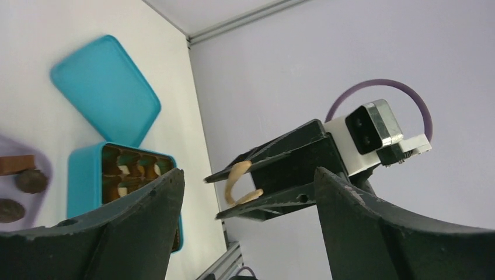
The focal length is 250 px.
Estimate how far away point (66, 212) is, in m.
0.342
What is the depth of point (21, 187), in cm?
28.5
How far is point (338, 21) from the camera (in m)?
0.775
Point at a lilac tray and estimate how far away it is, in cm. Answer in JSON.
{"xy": [13, 148], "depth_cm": 29.8}
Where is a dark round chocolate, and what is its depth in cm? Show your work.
Position in the image: (13, 211)
Opposite edges: (12, 200), (12, 221)
Size in pixels = 221 − 200 = 21 px
Physical size ≈ 2.3 cm
Depth = focal length × physical size ÷ size in pixels = 250 × 2.3 ÷ 21 = 27.4 cm
